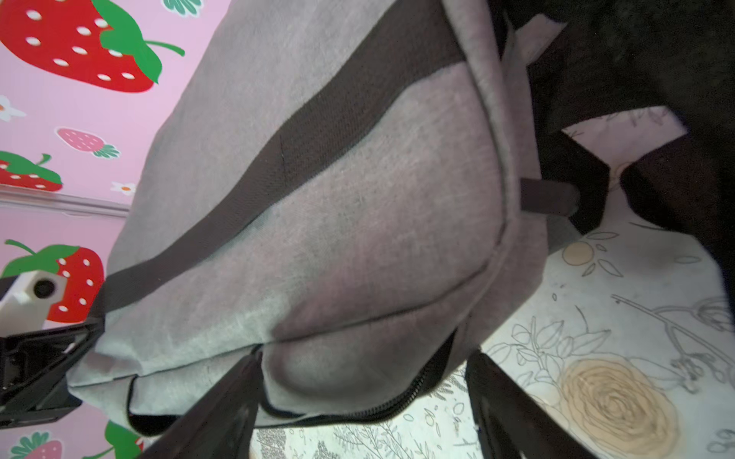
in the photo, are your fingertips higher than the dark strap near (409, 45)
no
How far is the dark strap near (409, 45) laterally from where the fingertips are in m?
right 0.014 metres
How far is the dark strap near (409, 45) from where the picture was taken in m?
0.082 metres
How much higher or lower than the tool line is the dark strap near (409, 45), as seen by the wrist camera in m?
up 0.099 metres
